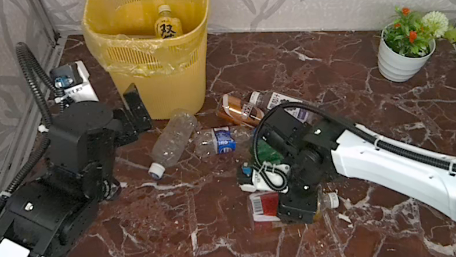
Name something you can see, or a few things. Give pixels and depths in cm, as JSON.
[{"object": "white pot with flowers", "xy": [406, 44], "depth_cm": 105.2}, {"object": "clear crushed bottle white cap", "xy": [174, 141], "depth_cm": 95.1}]
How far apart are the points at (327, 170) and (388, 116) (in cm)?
50.7
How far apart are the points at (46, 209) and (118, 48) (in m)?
0.384
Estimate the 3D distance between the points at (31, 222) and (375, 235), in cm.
67.5
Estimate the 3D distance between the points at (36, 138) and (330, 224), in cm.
70.7
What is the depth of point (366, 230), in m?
0.876
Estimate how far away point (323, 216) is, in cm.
89.9
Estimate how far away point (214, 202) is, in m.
0.918
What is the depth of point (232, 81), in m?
1.123
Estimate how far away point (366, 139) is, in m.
0.585
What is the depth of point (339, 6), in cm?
121.5
